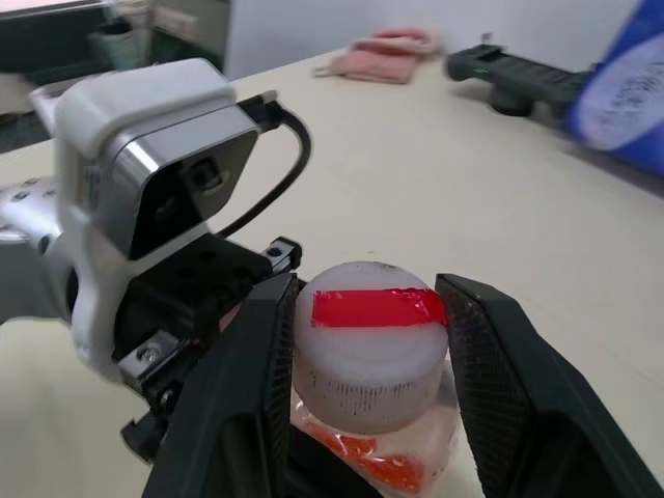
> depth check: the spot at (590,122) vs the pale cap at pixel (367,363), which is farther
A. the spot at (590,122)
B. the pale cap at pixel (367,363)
A
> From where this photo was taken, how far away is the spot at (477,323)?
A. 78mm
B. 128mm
A
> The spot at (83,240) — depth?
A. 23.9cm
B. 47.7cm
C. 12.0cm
C
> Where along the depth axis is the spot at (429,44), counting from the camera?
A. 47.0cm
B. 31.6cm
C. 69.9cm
C
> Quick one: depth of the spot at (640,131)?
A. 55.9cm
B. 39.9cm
B
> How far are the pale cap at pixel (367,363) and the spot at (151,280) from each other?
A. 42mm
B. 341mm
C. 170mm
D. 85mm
D
